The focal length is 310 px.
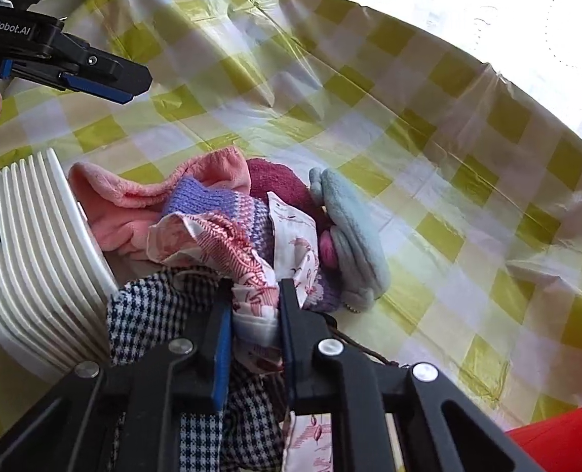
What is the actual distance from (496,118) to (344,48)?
0.829 feet

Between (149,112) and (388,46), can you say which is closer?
(149,112)

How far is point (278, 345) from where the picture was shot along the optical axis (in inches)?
3.96

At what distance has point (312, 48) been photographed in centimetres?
42.8

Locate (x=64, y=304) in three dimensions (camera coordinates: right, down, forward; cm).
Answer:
(-7.3, 2.5, 8.1)

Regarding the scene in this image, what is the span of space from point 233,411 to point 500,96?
46.5 centimetres

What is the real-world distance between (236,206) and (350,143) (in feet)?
0.807

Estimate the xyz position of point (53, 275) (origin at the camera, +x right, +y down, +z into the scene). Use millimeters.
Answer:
(-73, 14, 76)

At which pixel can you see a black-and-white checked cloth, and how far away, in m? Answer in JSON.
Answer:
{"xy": [162, 310], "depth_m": 0.108}

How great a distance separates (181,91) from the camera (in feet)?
1.202

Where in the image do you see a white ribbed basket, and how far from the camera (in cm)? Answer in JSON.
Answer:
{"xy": [35, 259], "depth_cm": 7.4}

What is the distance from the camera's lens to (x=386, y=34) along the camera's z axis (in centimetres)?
38.8

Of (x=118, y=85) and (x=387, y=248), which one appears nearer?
(x=118, y=85)

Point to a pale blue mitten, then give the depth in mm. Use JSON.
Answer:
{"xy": [354, 224], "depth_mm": 204}

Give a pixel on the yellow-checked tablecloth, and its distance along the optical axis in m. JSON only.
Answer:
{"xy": [430, 92], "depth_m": 0.377}

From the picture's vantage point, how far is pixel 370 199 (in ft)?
1.076

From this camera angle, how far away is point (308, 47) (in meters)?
0.429

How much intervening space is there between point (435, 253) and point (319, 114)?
9.44 inches

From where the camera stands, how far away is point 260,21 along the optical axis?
40.7cm

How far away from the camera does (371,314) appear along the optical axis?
0.772ft

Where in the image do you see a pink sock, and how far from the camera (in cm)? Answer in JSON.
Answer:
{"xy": [131, 194], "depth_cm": 17.9}

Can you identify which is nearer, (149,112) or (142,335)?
(142,335)
